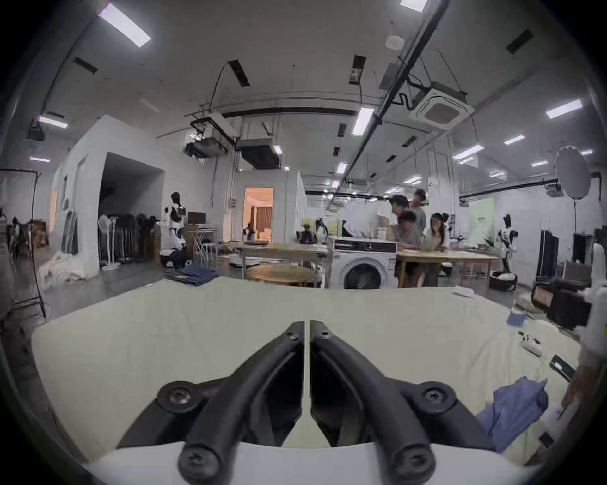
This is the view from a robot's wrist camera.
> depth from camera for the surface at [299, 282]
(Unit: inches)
64 inches.
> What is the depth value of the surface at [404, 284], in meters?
2.08 meters.
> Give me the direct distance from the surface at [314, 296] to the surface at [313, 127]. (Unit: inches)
293 inches.
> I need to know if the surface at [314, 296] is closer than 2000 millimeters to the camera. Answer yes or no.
Yes.
